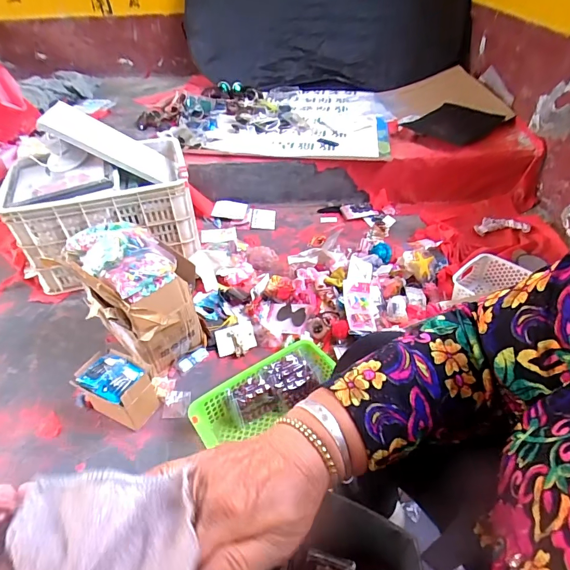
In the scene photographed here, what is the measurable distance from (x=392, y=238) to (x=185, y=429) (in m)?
0.948

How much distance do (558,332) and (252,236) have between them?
1247 mm

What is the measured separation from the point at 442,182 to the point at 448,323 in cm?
131.1

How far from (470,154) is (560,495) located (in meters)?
1.475

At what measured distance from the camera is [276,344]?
1.034 m

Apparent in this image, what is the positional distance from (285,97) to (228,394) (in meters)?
1.695

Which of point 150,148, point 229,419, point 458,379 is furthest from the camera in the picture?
point 150,148

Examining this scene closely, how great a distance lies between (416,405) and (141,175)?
3.628 ft

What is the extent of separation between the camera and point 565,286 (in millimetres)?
258

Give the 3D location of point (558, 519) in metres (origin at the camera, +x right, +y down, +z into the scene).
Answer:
(0.153, 0.131, 0.218)

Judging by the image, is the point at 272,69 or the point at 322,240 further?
the point at 272,69

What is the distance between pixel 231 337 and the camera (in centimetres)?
104.5

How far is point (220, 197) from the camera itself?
1.572 m

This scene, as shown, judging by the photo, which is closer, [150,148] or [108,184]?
[108,184]

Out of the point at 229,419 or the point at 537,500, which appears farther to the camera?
the point at 229,419

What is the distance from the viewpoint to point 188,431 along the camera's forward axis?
85.5cm

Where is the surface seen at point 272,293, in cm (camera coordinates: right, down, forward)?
(-3.6, 2.3, 111.3)

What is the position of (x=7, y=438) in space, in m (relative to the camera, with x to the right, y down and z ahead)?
(-0.616, 0.340, 0.864)

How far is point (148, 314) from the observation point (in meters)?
0.825

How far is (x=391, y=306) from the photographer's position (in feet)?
3.331

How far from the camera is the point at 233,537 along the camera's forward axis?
21.5 cm

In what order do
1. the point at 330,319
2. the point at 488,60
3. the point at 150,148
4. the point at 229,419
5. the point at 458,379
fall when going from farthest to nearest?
the point at 488,60 > the point at 150,148 > the point at 330,319 > the point at 229,419 > the point at 458,379

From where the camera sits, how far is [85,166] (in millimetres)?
1156
